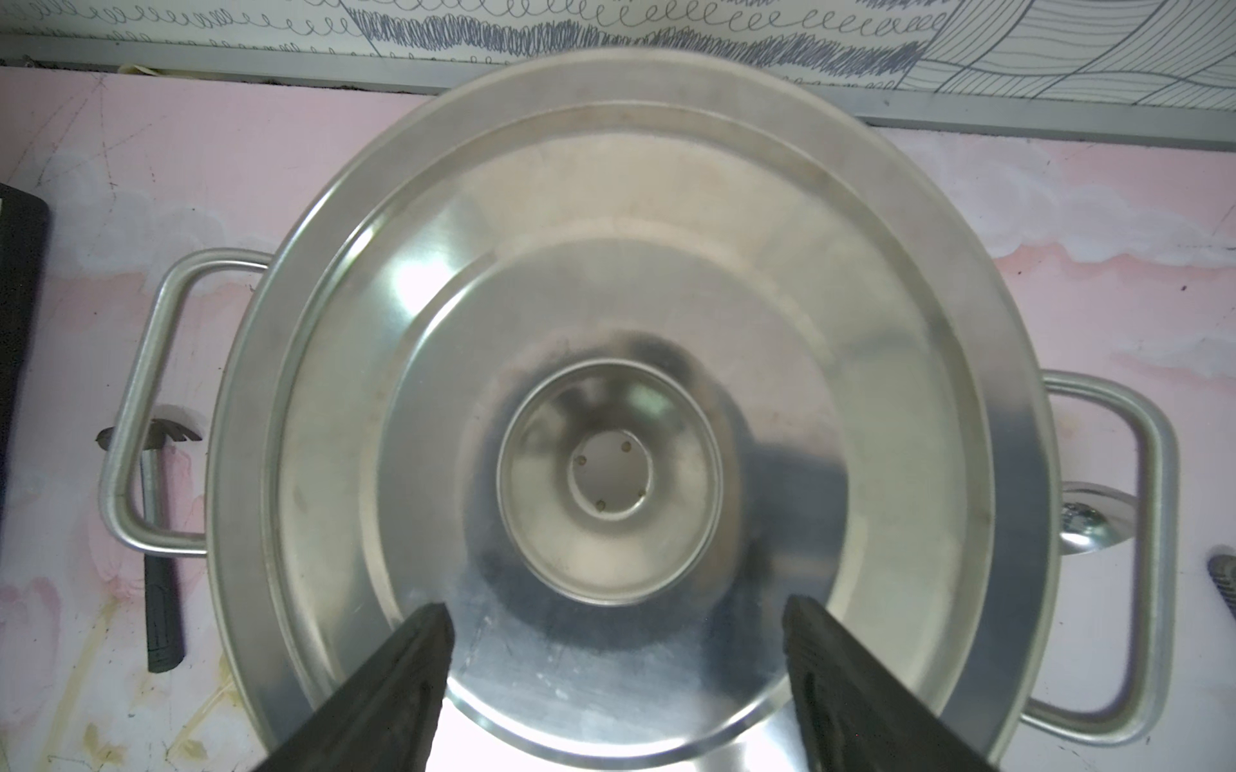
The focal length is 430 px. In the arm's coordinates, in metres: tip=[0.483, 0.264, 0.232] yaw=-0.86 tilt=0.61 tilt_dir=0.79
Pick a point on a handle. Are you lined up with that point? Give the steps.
Handle: at (1126, 719)
Where the gripper would land if lowered straight down: (631, 503)
Error right in the picture ≈ 0.139 m
Error up in the picture ≈ -0.032 m
Picture right, in the arm's axes = (cos(yaw), sin(yaw)) = (cos(-0.86), sin(-0.86)) = (0.652, -0.758)
Picture up, in the arm's axes = (-sin(yaw), cos(yaw)) = (0.758, 0.652)
Move = error right × picture right + error up × picture up = 0.139 × (0.652, -0.758) + (-0.032) × (0.758, 0.652) = (0.066, -0.126) m
New position = tip + move = (0.483, 0.264) + (0.066, -0.126) = (0.549, 0.138) m
Length of the move = √(0.066² + (-0.126)²) = 0.142 m
Lined up (within 0.02 m)? 0.142 ≥ 0.02, so no
